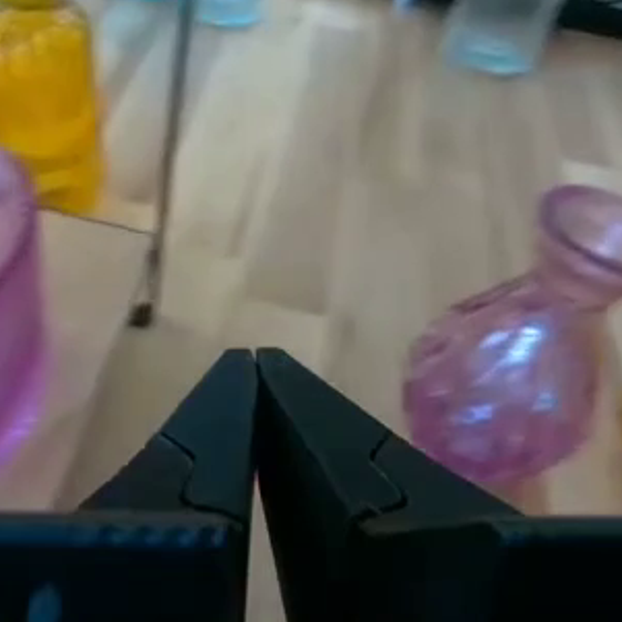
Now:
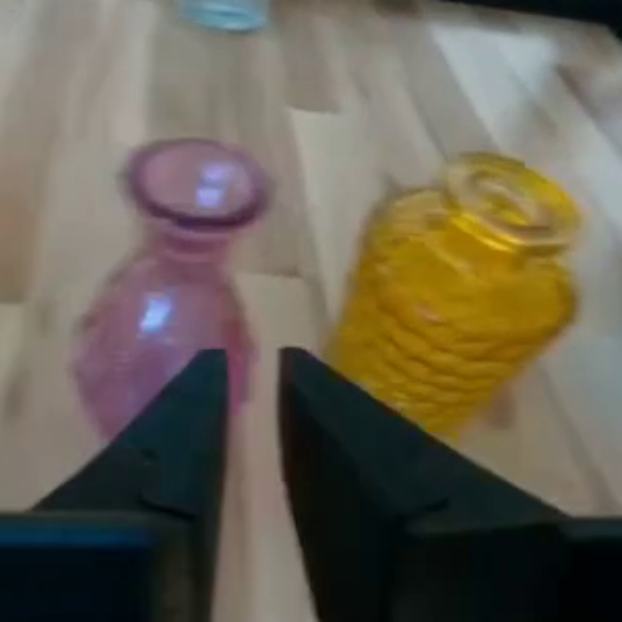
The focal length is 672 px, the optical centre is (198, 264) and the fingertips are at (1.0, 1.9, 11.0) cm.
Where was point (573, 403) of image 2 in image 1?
out of view
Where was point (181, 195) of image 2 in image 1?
[592, 240]
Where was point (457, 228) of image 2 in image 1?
out of view
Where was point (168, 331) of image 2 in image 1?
[534, 365]
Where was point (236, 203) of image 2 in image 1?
out of view
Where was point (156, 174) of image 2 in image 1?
[571, 218]
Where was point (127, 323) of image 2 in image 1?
[482, 353]
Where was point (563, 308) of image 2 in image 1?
out of view
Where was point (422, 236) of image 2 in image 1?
out of view
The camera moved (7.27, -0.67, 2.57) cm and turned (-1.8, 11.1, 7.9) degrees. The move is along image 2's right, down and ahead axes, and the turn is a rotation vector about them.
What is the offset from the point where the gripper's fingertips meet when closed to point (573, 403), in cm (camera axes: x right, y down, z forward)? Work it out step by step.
In image 1: out of view, so can't triangulate
Depth ≈ 28.2 cm
Right of the camera ≈ 15.9 cm
Down from the camera ≈ 5.9 cm
From the fingertips = (right, down, depth) - fingertips = (15.9, 5.9, 28.2) - (1.0, 1.9, 11.0) = (14.9, 4.0, 17.2) cm
Between the fingers? no
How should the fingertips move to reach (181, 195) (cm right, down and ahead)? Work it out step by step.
In image 1: (592, 240)
Lens distortion: small
With the camera's turn undone = (592, 240) rotated by (1.8, -11.1, -7.9) degrees = (427, 181)
Parallax in x = 427 - 181 = 246 px
Pixels from centre = 427 - 198 = 229 px
Depth = (focal length × move right - pixels from centre × move ahead) / parallax = (672 × 7.27 - 229 × 2.57) / 246 = (4885.44 - 588.53) / 246 = 4296.91 / 246 = 17.5 cm
Right of the camera = (x - centre x) × depth / focal length = (181 - 198) × 17.5 / 672 = -0.4 cm
Down from the camera = (y - centre y) × depth / focal length = (195 - 264) × 17.5 / 672 = -1.8 cm
From the fingertips = (right, down, depth) - fingertips = (-0.4, -1.8, 17.5) - (1.0, 1.9, 11.0) = (-1.4, -3.7, 6.5) cm
Between the fingers? no
